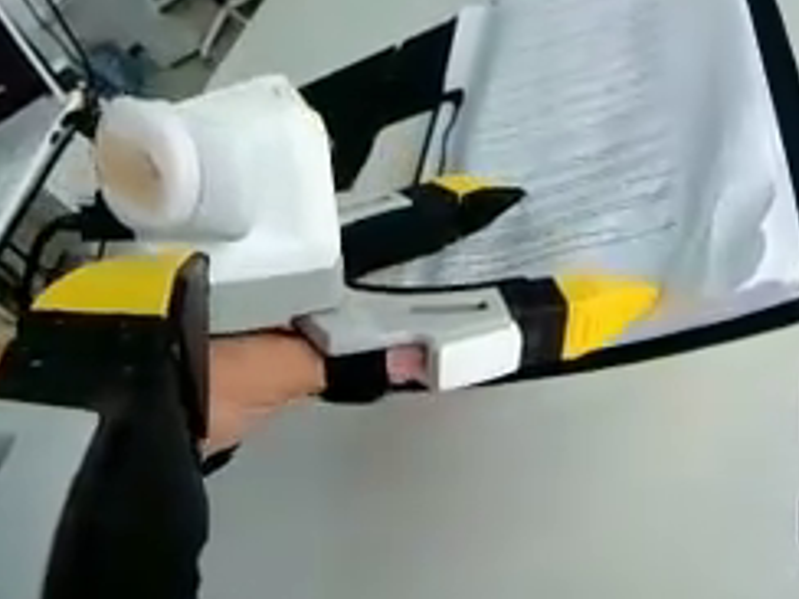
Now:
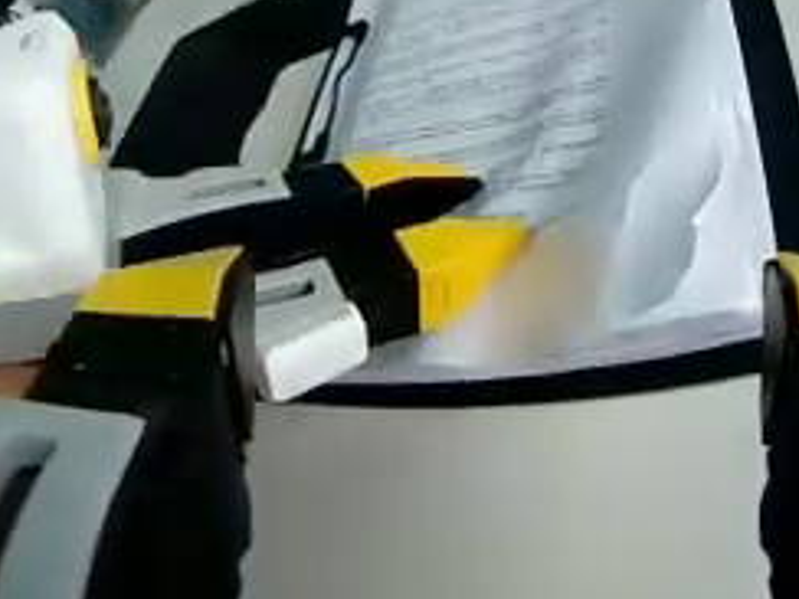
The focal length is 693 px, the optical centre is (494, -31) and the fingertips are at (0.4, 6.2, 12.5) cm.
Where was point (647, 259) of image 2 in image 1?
[724, 253]
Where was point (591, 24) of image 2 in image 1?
[657, 87]
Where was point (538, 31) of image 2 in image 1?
[614, 92]
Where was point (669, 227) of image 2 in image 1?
[744, 233]
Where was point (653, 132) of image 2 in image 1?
[726, 168]
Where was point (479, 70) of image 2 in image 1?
[568, 125]
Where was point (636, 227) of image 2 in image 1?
[714, 232]
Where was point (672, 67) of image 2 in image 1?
[734, 121]
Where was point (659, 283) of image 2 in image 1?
[735, 269]
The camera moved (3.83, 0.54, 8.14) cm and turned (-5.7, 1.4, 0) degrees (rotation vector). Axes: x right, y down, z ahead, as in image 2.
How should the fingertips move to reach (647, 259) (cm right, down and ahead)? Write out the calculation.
Same point in image 1: (724, 253)
Lens distortion: too large to triangulate
Depth by eye ≈ 17.6 cm
Right of the camera ≈ 4.2 cm
Down from the camera ≈ 8.0 cm
From the fingertips = (right, down, depth) - fingertips = (4.2, 8.0, 17.6) - (0.4, 6.2, 12.5) = (3.8, 1.8, 5.1) cm
If I closed now, would that point be between the fingertips? no
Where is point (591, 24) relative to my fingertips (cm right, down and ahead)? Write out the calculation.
Same point in image 1: (657, 87)
Lens distortion: too large to triangulate
Depth by eye ≈ 27.5 cm
Right of the camera = (x - centre x) * depth / focal length = (591 - 494) * 27.5 / 693 = 3.8 cm
Down from the camera = (y - centre y) * depth / focal length = (24 - (-31)) * 27.5 / 693 = 2.2 cm
From the fingertips = (right, down, depth) - fingertips = (3.8, 2.2, 27.5) - (0.4, 6.2, 12.5) = (3.4, -4.0, 15.0) cm
If I closed now, would that point be between the fingertips? no
